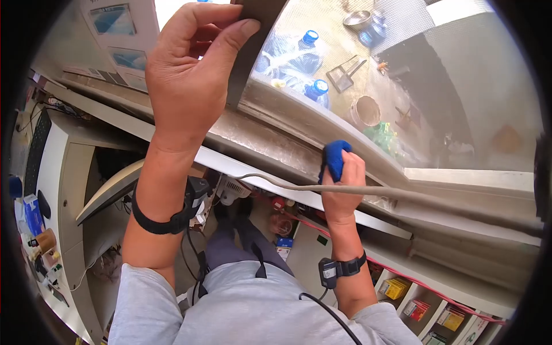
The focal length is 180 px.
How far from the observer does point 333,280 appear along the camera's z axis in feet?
1.033

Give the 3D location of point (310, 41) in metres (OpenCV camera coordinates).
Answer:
(0.138, -0.578, 0.579)

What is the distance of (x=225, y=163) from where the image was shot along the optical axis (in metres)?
0.457

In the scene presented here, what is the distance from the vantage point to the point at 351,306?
0.922 ft

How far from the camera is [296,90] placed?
0.619m

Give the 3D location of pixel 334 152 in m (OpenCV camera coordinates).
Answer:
(0.106, -0.048, 0.320)

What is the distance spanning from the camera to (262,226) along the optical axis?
138.7 centimetres

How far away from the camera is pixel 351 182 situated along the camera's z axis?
29.2 centimetres

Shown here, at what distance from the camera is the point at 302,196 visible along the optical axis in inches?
20.19

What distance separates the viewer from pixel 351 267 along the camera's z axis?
31.1 cm

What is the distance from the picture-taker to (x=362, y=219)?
652 mm
